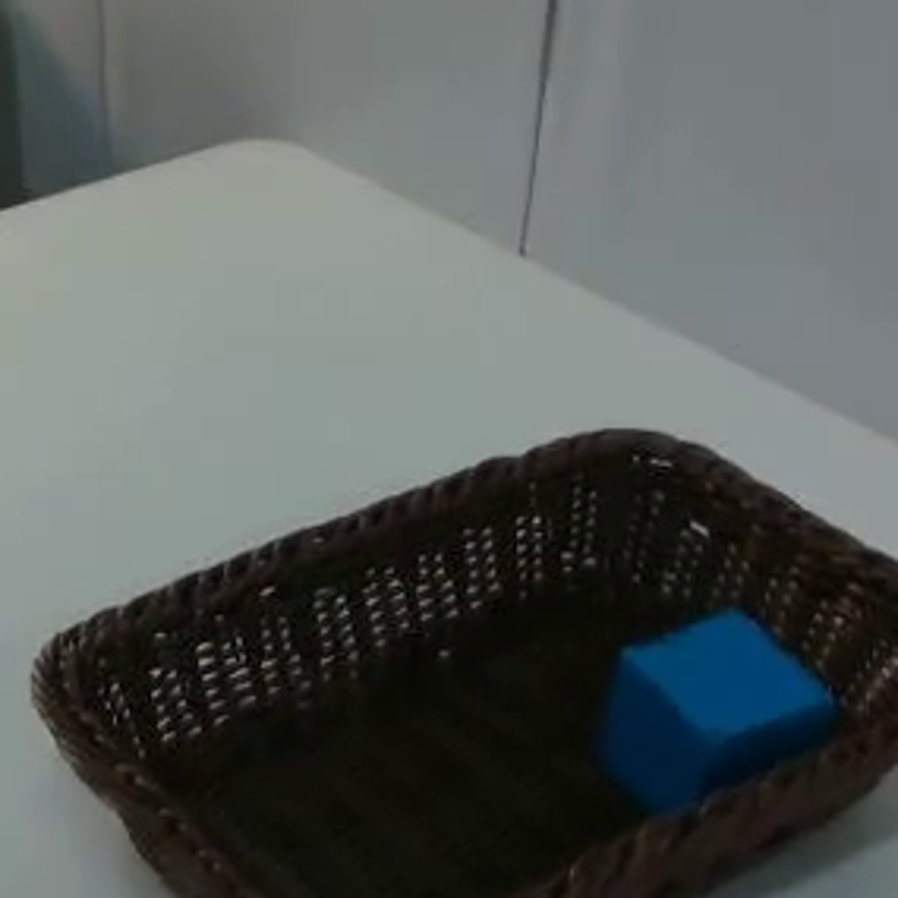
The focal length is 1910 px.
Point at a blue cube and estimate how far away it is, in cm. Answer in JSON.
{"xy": [716, 704], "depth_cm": 62.2}
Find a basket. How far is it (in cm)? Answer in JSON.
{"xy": [338, 729], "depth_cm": 69.8}
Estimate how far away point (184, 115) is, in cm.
121.9
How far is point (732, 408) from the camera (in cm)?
90.4
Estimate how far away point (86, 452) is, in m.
0.874
